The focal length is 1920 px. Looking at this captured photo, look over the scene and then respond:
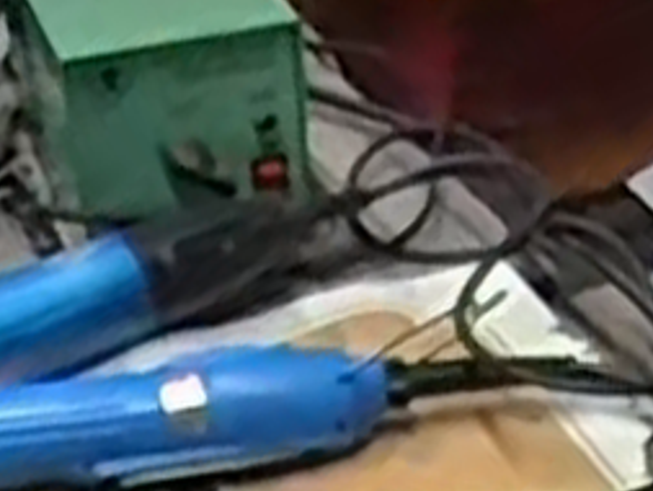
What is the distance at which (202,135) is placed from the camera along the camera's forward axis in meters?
0.762

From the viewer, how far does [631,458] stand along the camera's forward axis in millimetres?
659

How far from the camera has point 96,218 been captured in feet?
2.523

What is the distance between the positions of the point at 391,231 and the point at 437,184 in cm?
2.9

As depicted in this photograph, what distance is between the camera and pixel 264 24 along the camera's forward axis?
75.3cm

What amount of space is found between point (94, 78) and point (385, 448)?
7.36 inches

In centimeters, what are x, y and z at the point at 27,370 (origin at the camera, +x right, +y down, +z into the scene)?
(-10.6, 4.5, 70.3)

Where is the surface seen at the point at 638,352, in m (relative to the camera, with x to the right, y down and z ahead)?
(0.119, 0.041, 0.727)

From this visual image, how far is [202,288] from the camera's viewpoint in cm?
72.1

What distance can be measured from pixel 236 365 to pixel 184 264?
0.214ft

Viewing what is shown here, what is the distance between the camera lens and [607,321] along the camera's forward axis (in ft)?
2.422

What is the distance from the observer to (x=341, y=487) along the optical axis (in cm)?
65.6

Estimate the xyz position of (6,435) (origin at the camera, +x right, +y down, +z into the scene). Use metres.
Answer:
(-0.105, 0.063, 0.648)

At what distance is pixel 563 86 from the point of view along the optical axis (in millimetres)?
1117

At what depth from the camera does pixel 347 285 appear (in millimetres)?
762

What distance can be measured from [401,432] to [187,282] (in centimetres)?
10.2
